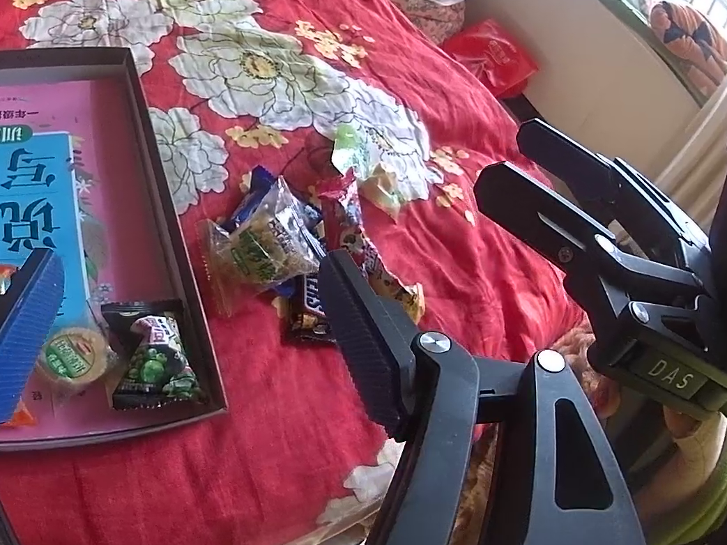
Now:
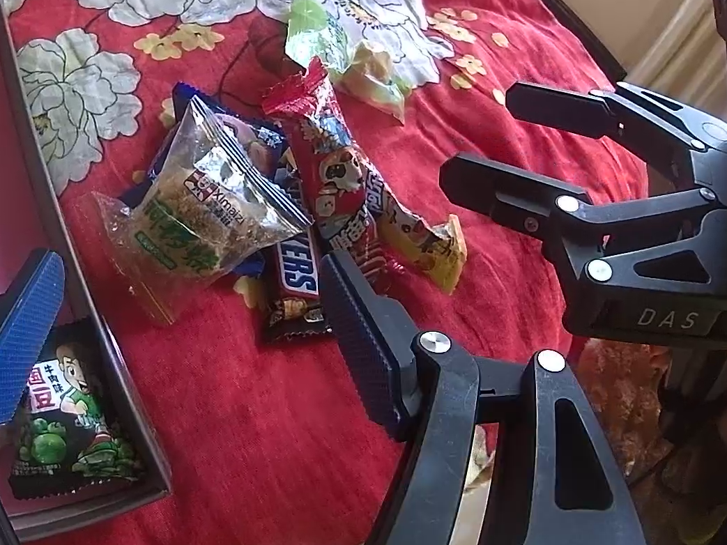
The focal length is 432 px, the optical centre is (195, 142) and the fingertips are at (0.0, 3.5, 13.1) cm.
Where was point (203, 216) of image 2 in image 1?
[273, 245]
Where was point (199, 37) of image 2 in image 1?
[271, 137]
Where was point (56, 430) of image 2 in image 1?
[160, 359]
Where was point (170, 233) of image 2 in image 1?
[252, 251]
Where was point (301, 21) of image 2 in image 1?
[342, 141]
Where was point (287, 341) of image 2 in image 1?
[301, 341]
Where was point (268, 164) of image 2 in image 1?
[308, 228]
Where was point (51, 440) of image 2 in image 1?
[155, 366]
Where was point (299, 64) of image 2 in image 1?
[337, 170]
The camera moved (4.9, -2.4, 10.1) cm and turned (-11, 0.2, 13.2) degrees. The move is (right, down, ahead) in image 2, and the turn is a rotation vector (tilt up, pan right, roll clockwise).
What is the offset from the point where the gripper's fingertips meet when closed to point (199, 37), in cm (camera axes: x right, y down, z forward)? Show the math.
Same point in image 1: (271, 137)
Lens distortion: small
With the camera's turn undone = (271, 137) rotated by (11, -0.2, -13.2) degrees = (258, 36)
Shift in x = 258 - 199 = 59 px
Pixels from centre = 258 - 195 = 63 px
Depth = (focal length · move right - pixels from centre · move ahead) / shift = (432 · 4.9 - 63 · 10.1) / 59 = (2116.8 - 636.3) / 59 = 1480.5 / 59 = 25.1 cm
Right of the camera = (x - centre x) · depth / focal length = (199 - 195) · 25.1 / 432 = 0.2 cm
Down from the camera = (y - centre y) · depth / focal length = (37 - 142) · 25.1 / 432 = -6.1 cm
From the fingertips = (right, down, depth) - fingertips = (0.2, -6.1, 25.1) - (0.0, 3.5, 13.1) = (0.2, -9.6, 12.0) cm
Would the fingertips close on that exact spot? no
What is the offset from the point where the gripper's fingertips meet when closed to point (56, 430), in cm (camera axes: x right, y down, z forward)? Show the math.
Same point in image 1: (160, 359)
Lens distortion: too large to triangulate
Depth ≈ 11.5 cm
Right of the camera ≈ -4.6 cm
Down from the camera ≈ 9.6 cm
From the fingertips = (right, down, depth) - fingertips = (-4.6, 9.6, 11.5) - (0.0, 3.5, 13.1) = (-4.6, 6.1, -1.6) cm
Would the fingertips close on that exact spot? no
